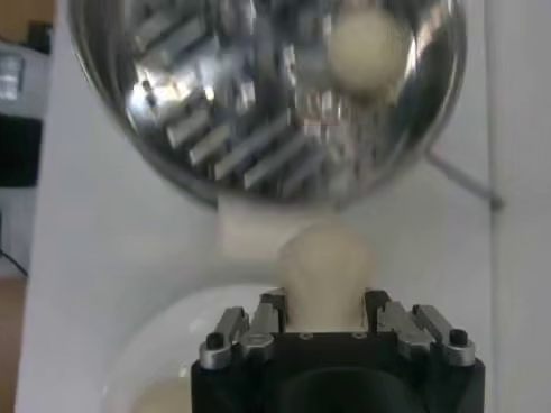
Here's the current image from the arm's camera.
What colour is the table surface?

The table surface is white.

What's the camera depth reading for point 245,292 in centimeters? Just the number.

44.2

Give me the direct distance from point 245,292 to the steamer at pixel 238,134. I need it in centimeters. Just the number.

19.9

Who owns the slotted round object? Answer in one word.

Unknown

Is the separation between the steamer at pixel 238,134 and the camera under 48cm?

Yes

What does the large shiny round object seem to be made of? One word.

Metal

